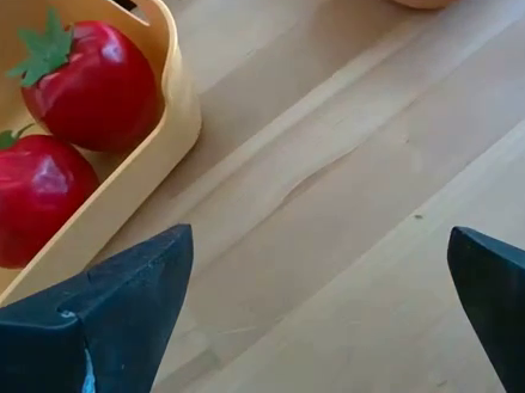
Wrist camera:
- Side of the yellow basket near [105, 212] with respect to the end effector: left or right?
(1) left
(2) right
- 1
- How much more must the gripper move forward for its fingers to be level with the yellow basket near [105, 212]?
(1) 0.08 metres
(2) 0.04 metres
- 1
